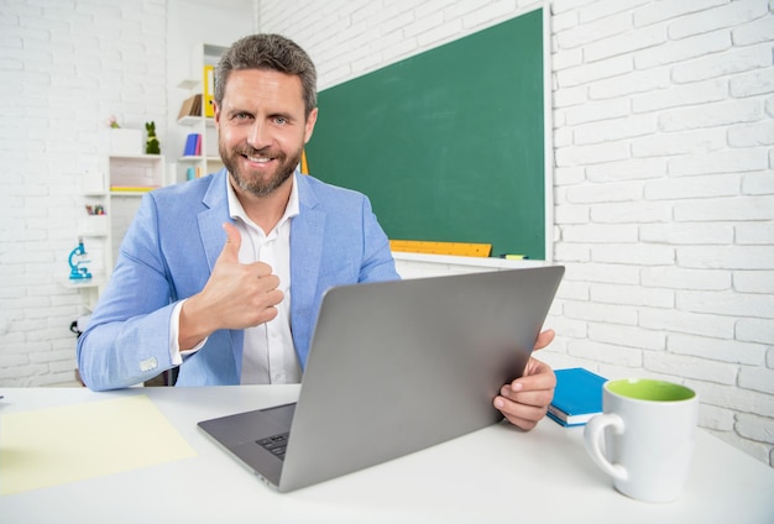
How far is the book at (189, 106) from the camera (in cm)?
449.6
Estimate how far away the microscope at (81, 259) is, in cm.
438.3
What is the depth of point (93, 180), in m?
4.379
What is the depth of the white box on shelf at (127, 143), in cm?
446.5
